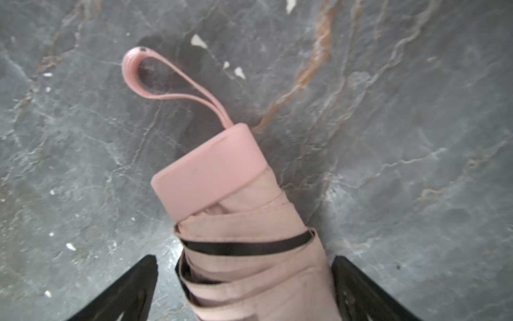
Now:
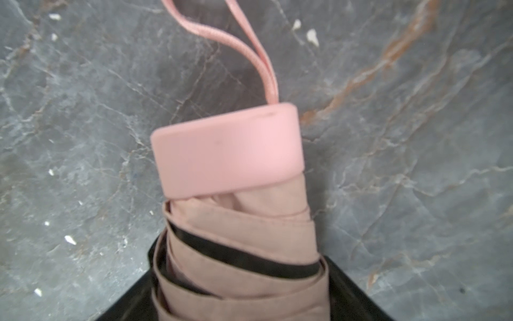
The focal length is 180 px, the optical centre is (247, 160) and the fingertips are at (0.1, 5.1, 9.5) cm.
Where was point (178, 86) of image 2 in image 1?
[143, 117]
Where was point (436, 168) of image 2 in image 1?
[355, 165]
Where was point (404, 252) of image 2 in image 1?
[343, 237]
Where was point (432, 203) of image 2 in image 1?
[357, 194]
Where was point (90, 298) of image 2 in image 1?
[90, 296]
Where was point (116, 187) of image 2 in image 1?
[104, 200]
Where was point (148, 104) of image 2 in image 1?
[122, 133]
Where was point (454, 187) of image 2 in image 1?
[372, 179]
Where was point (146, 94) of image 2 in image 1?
[120, 126]
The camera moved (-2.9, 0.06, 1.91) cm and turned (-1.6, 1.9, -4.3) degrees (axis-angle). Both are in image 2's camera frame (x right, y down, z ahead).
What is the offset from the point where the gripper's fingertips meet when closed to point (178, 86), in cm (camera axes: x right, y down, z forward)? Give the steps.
Match in image 1: (143, 117)
Lens distortion: small
With the camera's turn undone = (143, 117) rotated by (1.6, -1.9, 4.3) degrees = (138, 103)
Shift in x = 138 - 178 = -40 px
Pixels from centre = 138 - 247 = -109 px
Depth = (focal length * move right - pixels from centre * move ahead) / shift = (180 * (-2.9) - (-109) * 1.91) / (-40) = (-522 - (-208.19)) / (-40) = -313.81 / (-40) = 7.8 cm
Right of the camera: about -3.0 cm
Down from the camera: about -3.0 cm
From the fingertips = (right, down, depth) - fingertips = (-3.0, -3.0, 7.8) - (0.1, 5.1, 9.5) = (-3.1, -8.1, -1.7) cm
Between the fingers? no
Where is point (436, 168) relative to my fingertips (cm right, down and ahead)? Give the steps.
Match in image 1: (355, 165)
Lens distortion: small
With the camera's turn undone = (355, 165) rotated by (1.6, -1.9, 4.3) degrees = (346, 168)
Shift in x = 346 - 436 = -90 px
Pixels from centre = 346 - 247 = 99 px
Depth = (focal length * move right - pixels from centre * move ahead) / shift = (180 * (-2.9) - 99 * 1.91) / (-90) = (-522 - 189.09) / (-90) = -711.09 / (-90) = 7.9 cm
Right of the camera = (x - centre x) * depth / focal length = (436 - 247) * 7.9 / 180 = 8.3 cm
Down from the camera = (y - centre y) * depth / focal length = (168 - 160) * 7.9 / 180 = 0.4 cm
From the fingertips = (right, down, depth) - fingertips = (8.3, 0.4, 7.9) - (0.1, 5.1, 9.5) = (8.2, -4.7, -1.6) cm
Between the fingers? no
